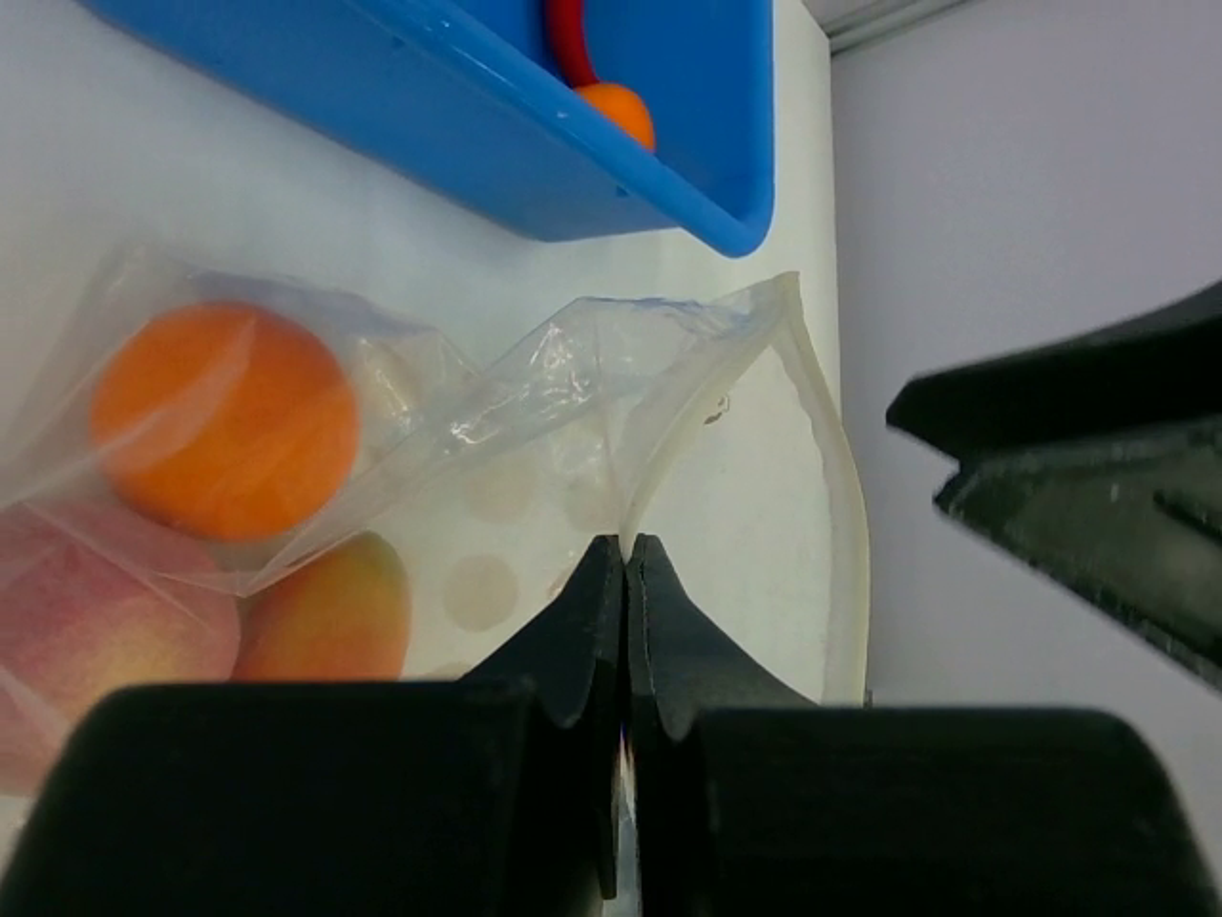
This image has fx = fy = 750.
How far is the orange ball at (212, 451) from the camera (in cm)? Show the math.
True size: about 7.5 cm
Edge pixels: (180, 528), (272, 314)
Size in pixels = sqrt((272 - 180)^2 + (528 - 314)^2) = 233 px
Depth = focal length * true size / size in pixels = 750 * 7.5 / 233 = 24.1 cm
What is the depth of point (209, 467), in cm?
22.3
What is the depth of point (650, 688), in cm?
7.5
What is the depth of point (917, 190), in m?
0.771
